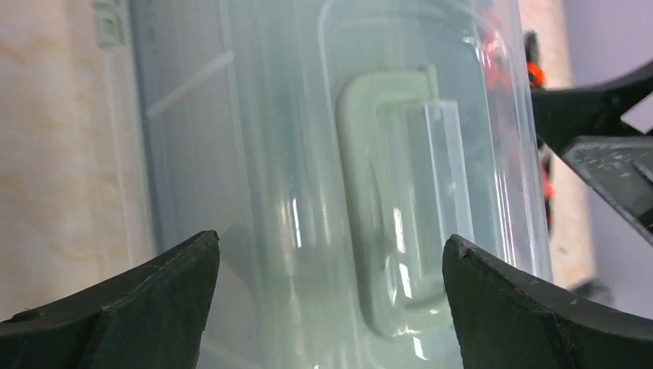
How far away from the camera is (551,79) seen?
0.716m

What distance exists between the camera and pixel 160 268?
103mm

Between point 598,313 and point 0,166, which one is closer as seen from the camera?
point 598,313

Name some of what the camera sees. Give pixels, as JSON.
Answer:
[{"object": "lid handle", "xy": [389, 201]}]

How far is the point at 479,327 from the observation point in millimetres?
112

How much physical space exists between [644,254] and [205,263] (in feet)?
2.861

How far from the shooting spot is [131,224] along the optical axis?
302mm

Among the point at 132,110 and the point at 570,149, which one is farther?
the point at 132,110

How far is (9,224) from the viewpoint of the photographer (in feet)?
0.854

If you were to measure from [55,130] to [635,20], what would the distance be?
897 mm

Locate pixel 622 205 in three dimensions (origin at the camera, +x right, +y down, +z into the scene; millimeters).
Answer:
(170, 12, 229)

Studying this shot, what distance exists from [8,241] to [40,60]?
0.412 feet

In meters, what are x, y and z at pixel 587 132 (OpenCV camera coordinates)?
(0.202, -0.040, 0.311)

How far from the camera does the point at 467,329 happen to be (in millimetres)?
120

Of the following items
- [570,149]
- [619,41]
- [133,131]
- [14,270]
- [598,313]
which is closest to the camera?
[598,313]

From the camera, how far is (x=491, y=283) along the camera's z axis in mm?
104

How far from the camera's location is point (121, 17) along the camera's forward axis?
12.22 inches

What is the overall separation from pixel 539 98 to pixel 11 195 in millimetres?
376
